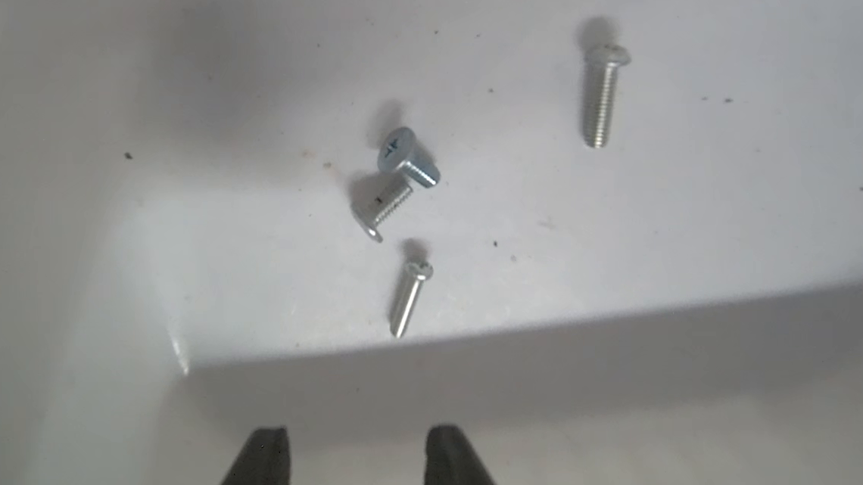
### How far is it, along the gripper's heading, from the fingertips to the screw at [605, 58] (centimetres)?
5.2 cm.

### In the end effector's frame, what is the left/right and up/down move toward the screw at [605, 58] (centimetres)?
5.4 cm right / 5.6 cm up.

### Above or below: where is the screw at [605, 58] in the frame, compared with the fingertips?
Above.

